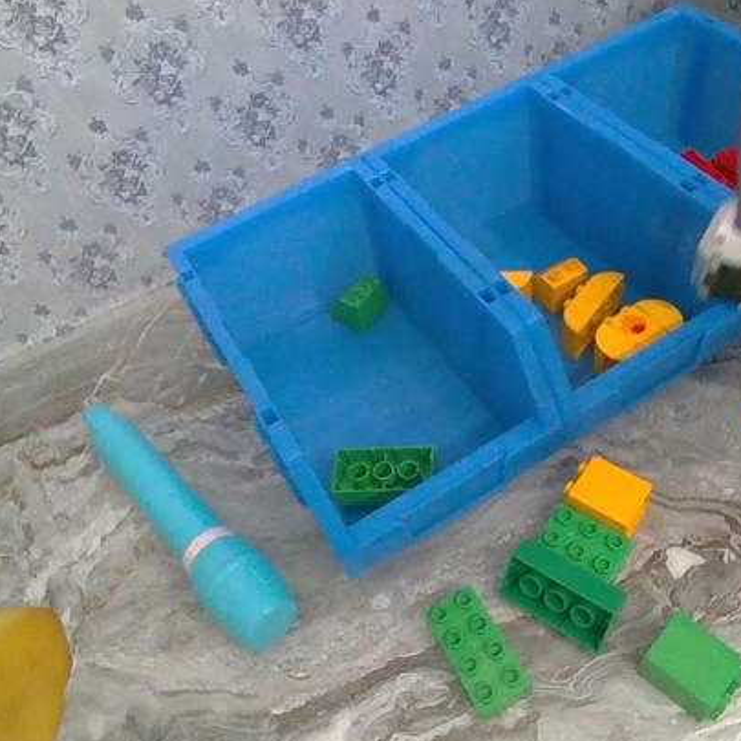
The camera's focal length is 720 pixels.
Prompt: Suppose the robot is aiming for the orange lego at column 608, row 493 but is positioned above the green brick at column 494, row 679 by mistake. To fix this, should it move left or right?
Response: right

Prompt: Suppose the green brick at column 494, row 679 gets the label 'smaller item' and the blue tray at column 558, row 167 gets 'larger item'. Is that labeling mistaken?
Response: no

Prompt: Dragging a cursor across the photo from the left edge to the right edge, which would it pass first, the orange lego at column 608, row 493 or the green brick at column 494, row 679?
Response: the green brick

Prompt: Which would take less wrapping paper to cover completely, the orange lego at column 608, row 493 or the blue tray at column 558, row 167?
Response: the orange lego

